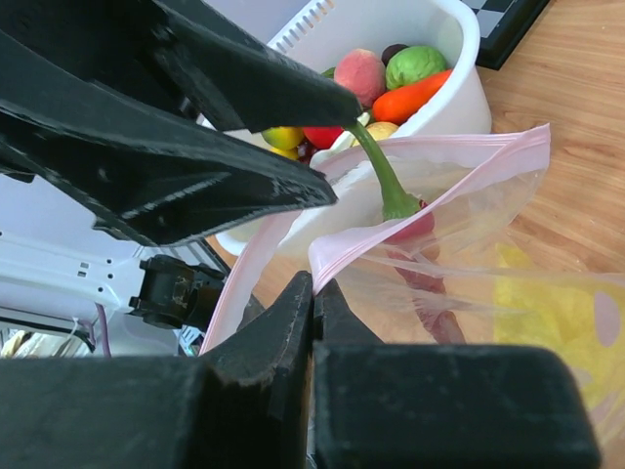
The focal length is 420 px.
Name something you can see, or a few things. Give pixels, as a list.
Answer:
- yellow-leaved white toy cabbage (558, 313)

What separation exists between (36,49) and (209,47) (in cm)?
5.5

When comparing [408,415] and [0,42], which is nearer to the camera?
[408,415]

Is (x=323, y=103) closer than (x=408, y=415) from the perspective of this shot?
No

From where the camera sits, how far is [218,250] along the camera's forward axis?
708 millimetres

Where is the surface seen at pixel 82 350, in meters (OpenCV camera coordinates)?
(-0.456, 0.230, 0.851)

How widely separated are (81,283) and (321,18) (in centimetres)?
43.5

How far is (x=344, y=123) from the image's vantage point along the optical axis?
0.556 feet

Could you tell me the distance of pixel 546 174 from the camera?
1.379 feet

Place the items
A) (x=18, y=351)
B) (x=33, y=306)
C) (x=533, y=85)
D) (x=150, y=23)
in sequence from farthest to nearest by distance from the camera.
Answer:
1. (x=18, y=351)
2. (x=33, y=306)
3. (x=533, y=85)
4. (x=150, y=23)

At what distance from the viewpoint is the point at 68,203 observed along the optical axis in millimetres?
751

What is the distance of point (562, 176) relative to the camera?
0.410m

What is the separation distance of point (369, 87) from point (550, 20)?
0.228 metres

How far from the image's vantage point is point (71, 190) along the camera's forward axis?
146 mm

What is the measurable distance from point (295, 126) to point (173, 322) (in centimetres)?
44.1

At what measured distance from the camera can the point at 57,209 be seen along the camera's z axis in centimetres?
74.5

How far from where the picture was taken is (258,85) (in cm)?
16.5

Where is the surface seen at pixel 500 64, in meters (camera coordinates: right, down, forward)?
(0.231, -0.207, 0.497)
